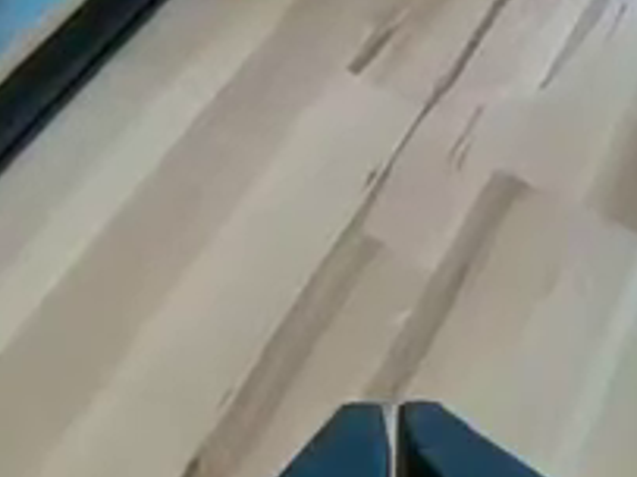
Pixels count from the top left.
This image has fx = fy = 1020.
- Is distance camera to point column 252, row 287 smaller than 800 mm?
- yes
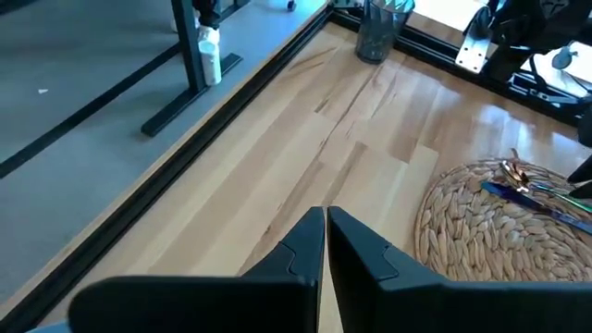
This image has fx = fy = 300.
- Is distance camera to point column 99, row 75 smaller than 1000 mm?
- no
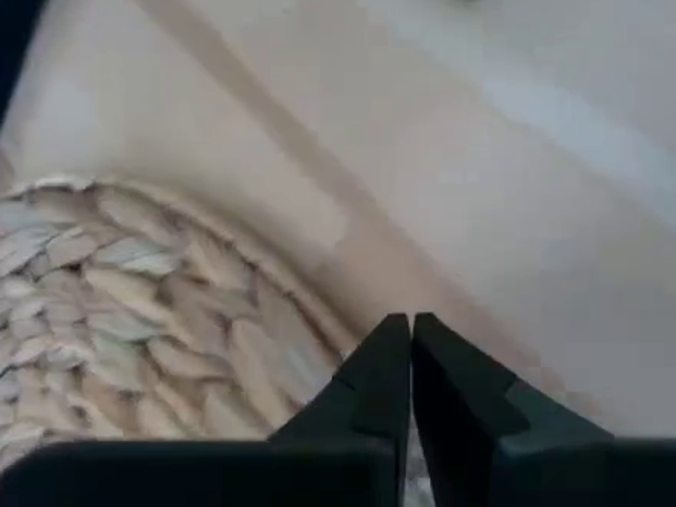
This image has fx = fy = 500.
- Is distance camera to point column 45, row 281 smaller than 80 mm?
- no
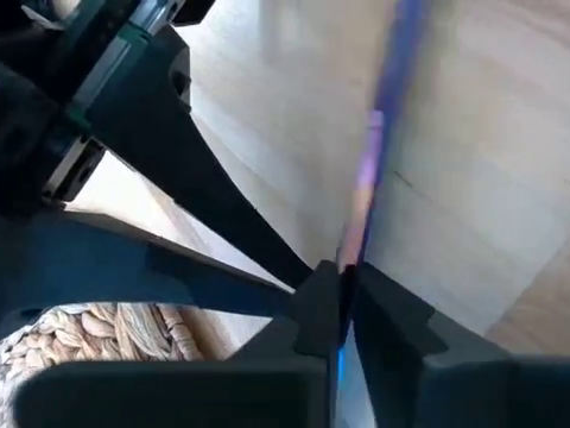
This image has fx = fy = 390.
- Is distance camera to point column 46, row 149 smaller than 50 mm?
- no
